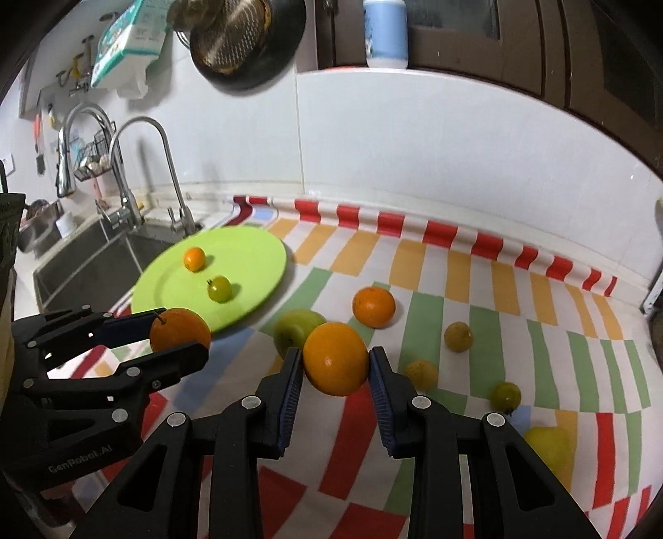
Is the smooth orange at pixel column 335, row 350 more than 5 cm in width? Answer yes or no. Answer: no
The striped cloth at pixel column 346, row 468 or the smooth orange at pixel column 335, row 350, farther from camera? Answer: the striped cloth
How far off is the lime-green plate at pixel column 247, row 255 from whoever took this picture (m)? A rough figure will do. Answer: 0.33 m
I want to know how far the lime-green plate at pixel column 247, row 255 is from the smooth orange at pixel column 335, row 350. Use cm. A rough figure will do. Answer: 27 cm
